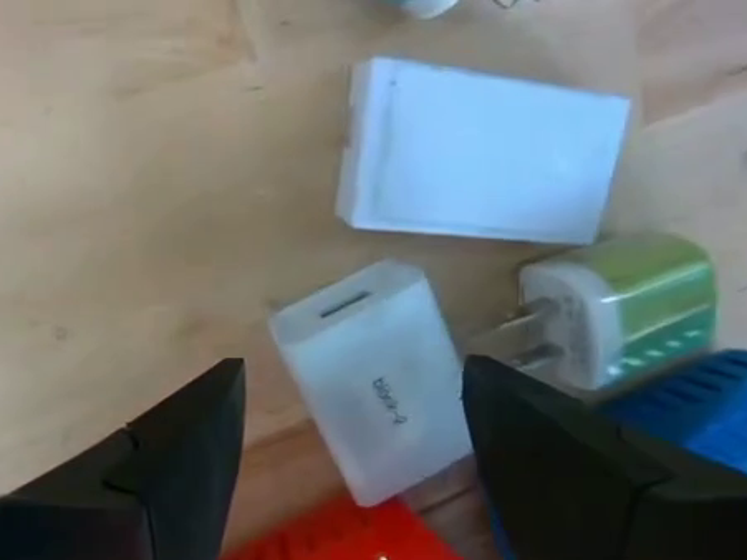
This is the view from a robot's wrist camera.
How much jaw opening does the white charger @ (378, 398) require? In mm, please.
It's about 36 mm across.

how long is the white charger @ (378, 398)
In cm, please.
close to 5.3 cm

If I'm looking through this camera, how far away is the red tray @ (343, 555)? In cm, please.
Roughly 13.5 cm from the viewpoint.

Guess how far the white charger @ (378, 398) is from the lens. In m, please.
0.123 m or so.

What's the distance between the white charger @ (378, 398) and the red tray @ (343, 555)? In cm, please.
The distance is about 4.4 cm.

